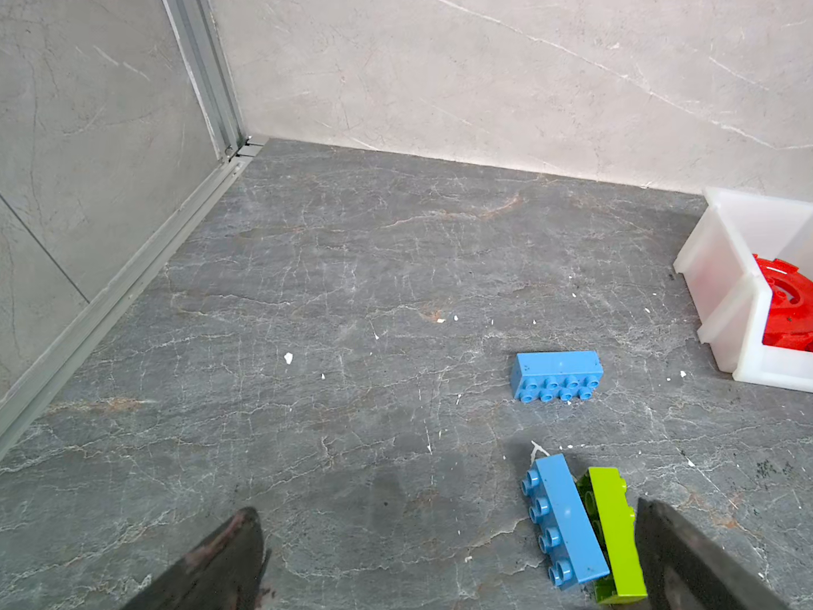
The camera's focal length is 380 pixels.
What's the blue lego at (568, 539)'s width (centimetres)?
2.9cm

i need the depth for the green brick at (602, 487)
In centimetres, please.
23.5cm

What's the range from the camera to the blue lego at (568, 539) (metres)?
0.215m

